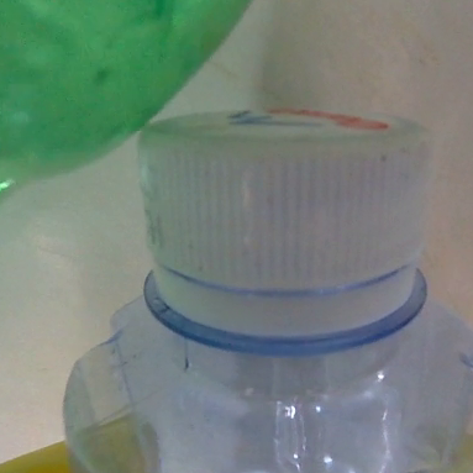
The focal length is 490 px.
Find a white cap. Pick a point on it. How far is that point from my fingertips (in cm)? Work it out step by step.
Where the fingertips would meet: at (287, 442), depth ≈ 9.4 cm
White cap: at (287, 213), depth ≈ 8.2 cm
Forward = object depth - fingertip depth = 8.2 - 9.4 = -1.2 cm
Right of the fingertips ≈ 0.0 cm
Down from the fingertips ≈ -4.3 cm
Straight-line distance = √(forward² + right² + down²) = √((-1.2)² + 0.0² + (-4.3)²) = 4.5 cm
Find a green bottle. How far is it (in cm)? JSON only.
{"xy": [24, 74], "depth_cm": 7.3}
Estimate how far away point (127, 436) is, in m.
0.080
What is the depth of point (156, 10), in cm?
7.2
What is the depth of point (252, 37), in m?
0.078
